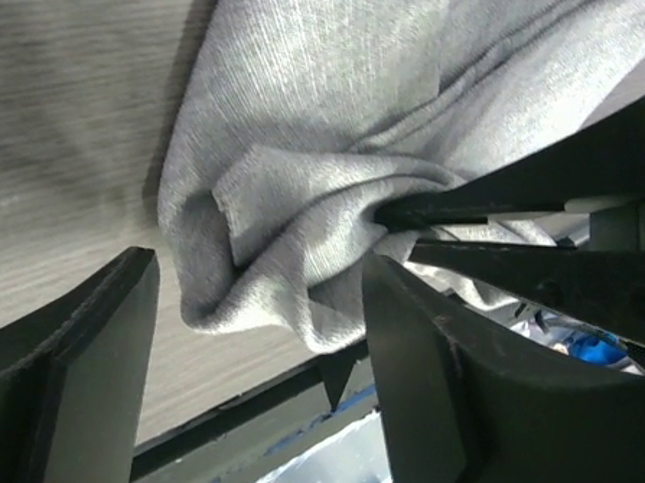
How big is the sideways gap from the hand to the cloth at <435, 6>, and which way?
That's 0.048 meters right.
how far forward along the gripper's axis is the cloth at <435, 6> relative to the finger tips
Approx. 0.053 meters.
